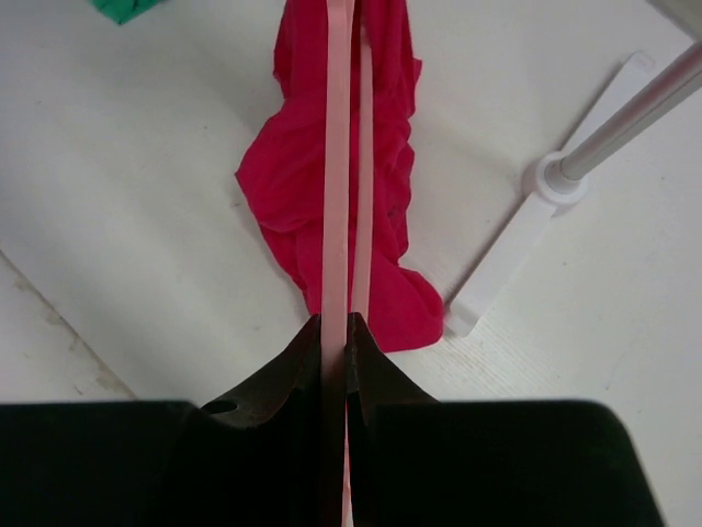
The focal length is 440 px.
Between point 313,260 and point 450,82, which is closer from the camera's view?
point 313,260

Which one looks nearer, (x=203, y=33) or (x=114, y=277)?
(x=114, y=277)

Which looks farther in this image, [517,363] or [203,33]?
[203,33]

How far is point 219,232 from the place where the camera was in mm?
412

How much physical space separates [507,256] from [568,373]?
0.13m

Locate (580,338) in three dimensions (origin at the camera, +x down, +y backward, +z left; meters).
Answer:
(0.070, -0.419, -0.222)

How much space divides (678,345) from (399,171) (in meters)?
0.33

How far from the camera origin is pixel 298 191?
14.39 inches

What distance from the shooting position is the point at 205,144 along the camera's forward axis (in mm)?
428

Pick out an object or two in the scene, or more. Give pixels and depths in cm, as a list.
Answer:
- cloth (296, 165): 36.2 cm
- thin pink bar (337, 165): 14.5 cm

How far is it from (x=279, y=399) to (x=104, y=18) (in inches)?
20.66

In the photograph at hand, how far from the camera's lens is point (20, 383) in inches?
14.62

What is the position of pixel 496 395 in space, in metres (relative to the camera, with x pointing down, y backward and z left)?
(0.120, -0.402, -0.133)

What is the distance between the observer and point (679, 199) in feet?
1.50

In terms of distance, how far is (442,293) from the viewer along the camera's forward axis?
0.42 metres

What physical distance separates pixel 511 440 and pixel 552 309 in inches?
17.03

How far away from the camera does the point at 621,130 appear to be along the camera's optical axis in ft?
1.05

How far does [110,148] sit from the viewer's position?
1.378 feet
